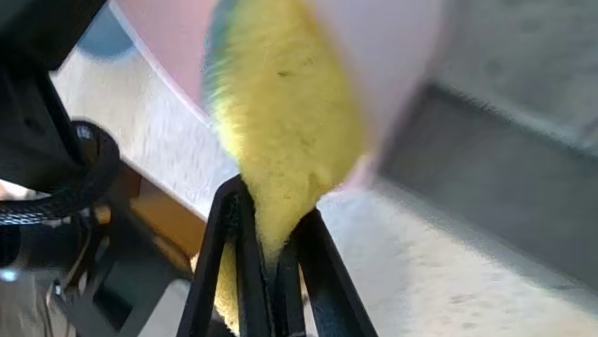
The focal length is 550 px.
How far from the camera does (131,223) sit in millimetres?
556

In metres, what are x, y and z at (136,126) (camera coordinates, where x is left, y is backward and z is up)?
(0.151, -0.498, 0.040)

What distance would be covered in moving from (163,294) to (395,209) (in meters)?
0.28

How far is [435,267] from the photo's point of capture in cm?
34.3

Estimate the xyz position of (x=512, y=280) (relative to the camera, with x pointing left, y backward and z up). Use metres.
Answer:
(-0.114, -0.317, -0.062)

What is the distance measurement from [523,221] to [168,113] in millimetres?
284

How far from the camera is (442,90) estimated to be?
524 mm

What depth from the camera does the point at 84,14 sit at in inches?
6.24

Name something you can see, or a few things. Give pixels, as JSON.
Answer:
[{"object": "sponge", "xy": [284, 106]}]

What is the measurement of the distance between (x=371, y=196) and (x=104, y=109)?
29.5 cm

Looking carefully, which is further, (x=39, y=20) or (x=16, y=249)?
(x=16, y=249)

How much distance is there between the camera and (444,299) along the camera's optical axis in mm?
343

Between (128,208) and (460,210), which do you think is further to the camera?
(128,208)

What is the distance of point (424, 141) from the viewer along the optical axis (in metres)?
0.42

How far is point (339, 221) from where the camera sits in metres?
0.38

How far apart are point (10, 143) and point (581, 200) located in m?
0.35

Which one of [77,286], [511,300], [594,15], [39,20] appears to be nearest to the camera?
[39,20]

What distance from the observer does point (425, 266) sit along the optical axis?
1.141 ft
